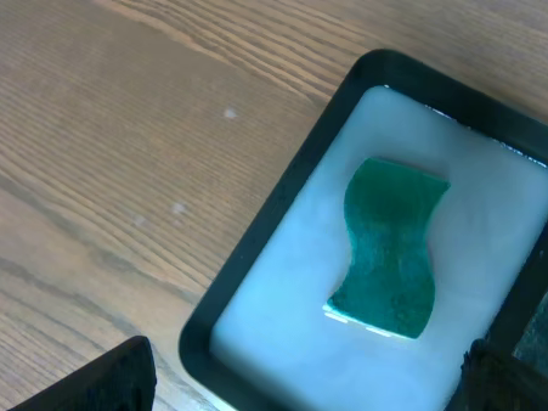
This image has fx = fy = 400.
sideways and up-down fingertip shift to the small rectangular black tray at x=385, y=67 = 2.3 inches to the right; 1.7 inches up
the green sponge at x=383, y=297 offset left or right of the gripper = 1.9 inches to the right
TCP approach distance the green sponge = 5.6 inches
